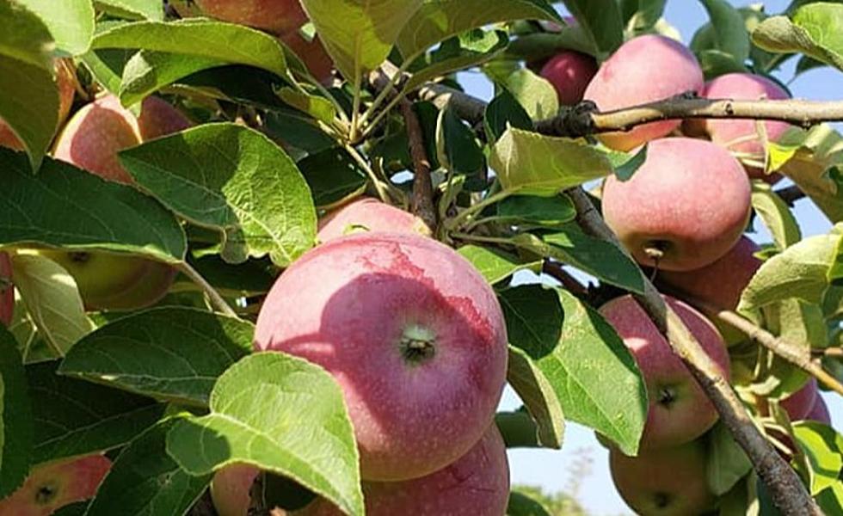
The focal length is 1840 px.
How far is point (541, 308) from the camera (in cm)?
64.5
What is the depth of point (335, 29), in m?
0.640
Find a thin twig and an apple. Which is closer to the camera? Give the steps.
Thin twig: at (206, 289), depth ≈ 62.3 cm
Apple: at (396, 344), depth ≈ 54.1 cm
Comparison: 54.1 < 62.3
Closer: apple
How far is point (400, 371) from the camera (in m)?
0.539
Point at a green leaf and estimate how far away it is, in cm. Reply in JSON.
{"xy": [230, 189], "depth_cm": 62.0}
